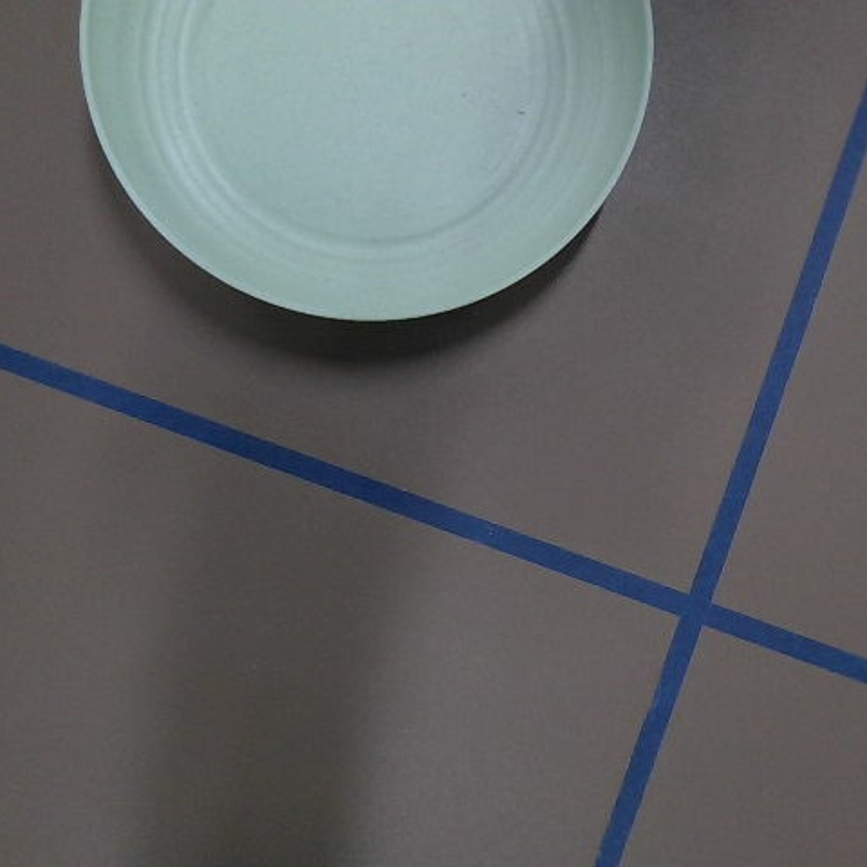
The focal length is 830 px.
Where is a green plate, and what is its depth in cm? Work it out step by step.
Position in the image: (353, 158)
Edge pixels: (109, 159), (625, 159)
Span in pixels = 625 - 109 = 516 px
Physical span ~ 20.3 cm
Depth = focal length * physical span / span in pixels = 830 * 20.3 / 516 = 32.7 cm
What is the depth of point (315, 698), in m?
0.353
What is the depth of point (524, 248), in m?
0.341
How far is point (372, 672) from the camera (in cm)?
35.4
